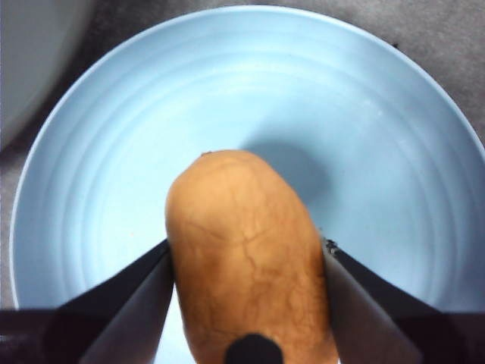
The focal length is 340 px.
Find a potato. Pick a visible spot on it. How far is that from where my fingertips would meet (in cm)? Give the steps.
Where the fingertips would meet: pixel (248, 246), depth ≈ 13.4 cm
Potato: pixel (245, 239), depth ≈ 9.7 cm
Ahead = object depth - fingertip depth = 9.7 - 13.4 = -3.7 cm
Right of the fingertips ≈ -0.1 cm
Down from the fingertips ≈ -0.9 cm
Distance = sqrt(ahead^2 + right^2 + down^2) = sqrt((-3.7)^2 + (-0.1)^2 + (-0.9)^2) = 3.8 cm
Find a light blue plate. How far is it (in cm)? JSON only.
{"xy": [297, 87], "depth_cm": 15.2}
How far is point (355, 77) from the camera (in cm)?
14.3
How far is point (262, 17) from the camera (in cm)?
13.6
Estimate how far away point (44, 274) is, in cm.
15.6
